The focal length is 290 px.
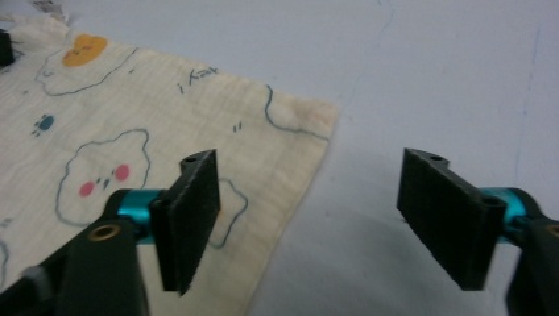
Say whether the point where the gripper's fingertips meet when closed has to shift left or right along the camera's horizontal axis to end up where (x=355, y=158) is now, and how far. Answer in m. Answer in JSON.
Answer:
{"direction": "right", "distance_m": 0.024}

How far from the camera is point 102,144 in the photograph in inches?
6.22

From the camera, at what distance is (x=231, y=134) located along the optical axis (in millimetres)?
144

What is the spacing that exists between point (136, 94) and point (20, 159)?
7.4 centimetres

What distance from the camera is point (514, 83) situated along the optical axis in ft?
0.42

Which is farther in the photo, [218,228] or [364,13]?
[364,13]

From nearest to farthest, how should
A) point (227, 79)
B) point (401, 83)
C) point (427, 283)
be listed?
point (427, 283), point (401, 83), point (227, 79)

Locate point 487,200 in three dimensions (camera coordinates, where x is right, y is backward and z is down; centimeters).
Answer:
(4.6, -6.3, 1.0)

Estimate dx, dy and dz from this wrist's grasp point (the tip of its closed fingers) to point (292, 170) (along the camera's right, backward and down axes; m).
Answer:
(-0.003, -0.015, -0.001)

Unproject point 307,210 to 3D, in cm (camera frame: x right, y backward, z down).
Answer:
(1.2, -11.7, 2.1)

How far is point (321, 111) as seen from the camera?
0.14 m

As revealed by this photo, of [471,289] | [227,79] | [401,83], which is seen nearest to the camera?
[471,289]

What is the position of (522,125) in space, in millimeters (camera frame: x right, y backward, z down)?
(101, -118, -13)

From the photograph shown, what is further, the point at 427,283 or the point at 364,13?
the point at 364,13

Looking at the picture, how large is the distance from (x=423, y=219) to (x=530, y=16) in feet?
0.47

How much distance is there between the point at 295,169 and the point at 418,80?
7.5 cm

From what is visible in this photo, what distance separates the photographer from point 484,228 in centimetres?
6.1

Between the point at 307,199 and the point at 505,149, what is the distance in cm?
8.2

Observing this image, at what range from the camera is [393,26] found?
0.16 metres

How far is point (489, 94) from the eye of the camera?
12.8 cm

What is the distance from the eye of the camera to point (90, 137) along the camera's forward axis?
163 mm

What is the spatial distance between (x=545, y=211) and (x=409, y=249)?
49mm

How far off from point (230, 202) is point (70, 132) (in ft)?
0.38

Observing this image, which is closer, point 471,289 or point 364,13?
point 471,289

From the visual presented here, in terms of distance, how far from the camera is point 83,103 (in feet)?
0.59

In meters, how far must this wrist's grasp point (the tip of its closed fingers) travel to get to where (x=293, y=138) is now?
0.03

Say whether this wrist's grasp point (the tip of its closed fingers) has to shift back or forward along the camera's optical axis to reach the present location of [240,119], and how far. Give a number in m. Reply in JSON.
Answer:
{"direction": "forward", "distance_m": 0.036}
